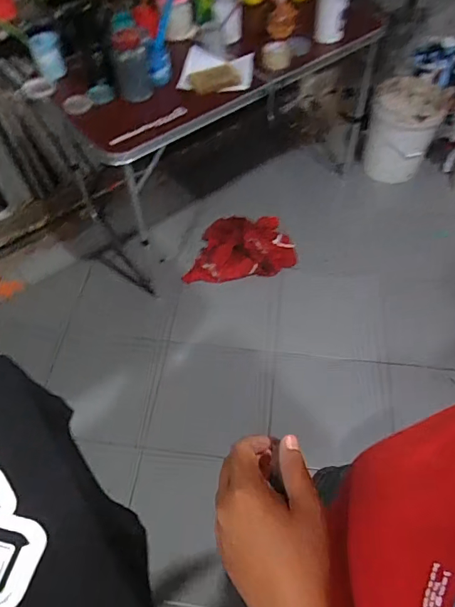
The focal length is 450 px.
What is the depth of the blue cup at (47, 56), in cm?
143.6
